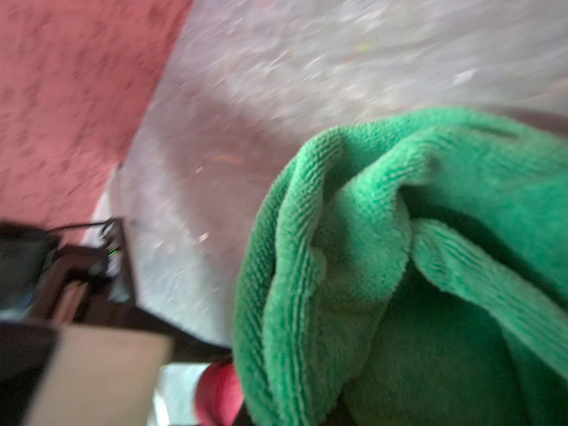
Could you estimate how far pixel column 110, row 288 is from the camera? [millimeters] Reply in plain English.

Looking through the camera, pixel column 110, row 288 is about 132 mm away.

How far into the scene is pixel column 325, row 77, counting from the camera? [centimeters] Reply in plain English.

Seen from the camera, pixel column 325, row 77 lies at a depth of 17.0 cm.

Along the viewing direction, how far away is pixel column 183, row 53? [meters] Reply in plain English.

In this image, the depth of pixel column 183, row 53 is roughly 0.433 m.

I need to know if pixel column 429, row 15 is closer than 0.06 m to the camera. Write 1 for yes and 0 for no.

0

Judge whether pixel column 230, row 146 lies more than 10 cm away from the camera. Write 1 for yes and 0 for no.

1

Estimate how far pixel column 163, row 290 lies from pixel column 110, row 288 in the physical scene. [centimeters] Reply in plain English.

The distance of pixel column 110, row 288 from pixel column 163, row 290 is about 14.7 cm.

